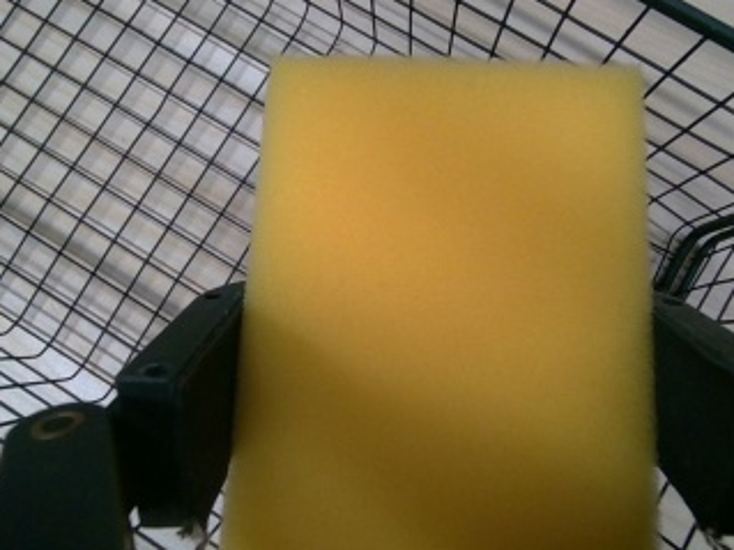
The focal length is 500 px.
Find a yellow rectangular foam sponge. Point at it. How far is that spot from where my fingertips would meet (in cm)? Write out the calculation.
Where the fingertips would meet: pixel (423, 302), depth ≈ 11.2 cm
Yellow rectangular foam sponge: pixel (442, 403), depth ≈ 7.1 cm
Ahead = object depth - fingertip depth = 7.1 - 11.2 = -4.1 cm
Right of the fingertips ≈ 0.0 cm
Down from the fingertips ≈ 1.2 cm
Total distance = sqrt(ahead^2 + right^2 + down^2) = sqrt((-4.1)^2 + 0.0^2 + 1.2^2) = 4.3 cm
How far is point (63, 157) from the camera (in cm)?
16.8
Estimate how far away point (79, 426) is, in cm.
6.0
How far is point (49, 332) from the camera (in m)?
0.162
